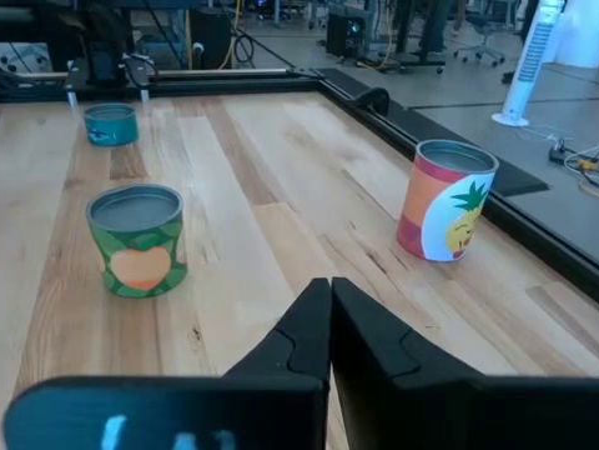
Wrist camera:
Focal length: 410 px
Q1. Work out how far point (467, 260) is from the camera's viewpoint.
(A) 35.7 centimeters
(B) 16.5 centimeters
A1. A

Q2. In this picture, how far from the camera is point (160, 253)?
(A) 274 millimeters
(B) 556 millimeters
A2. A

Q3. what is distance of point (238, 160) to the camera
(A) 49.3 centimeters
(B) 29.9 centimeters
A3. A

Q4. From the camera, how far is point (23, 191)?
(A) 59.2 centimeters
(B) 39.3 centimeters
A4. B

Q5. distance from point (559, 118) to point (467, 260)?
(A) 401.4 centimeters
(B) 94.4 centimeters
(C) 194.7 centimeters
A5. A

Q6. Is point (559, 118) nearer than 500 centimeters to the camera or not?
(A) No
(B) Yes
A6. B

